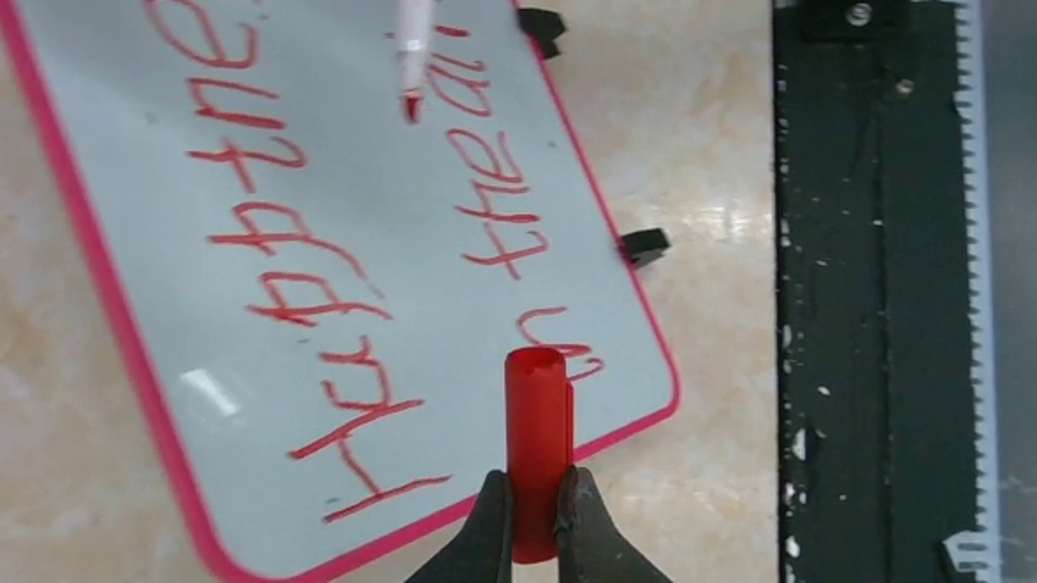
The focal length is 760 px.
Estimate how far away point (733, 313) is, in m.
0.46
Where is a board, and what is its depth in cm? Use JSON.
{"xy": [334, 250], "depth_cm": 28.8}
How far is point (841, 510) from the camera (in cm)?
45.1
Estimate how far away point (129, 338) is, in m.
0.22
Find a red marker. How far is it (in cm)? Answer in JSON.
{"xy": [536, 385], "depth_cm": 13.5}
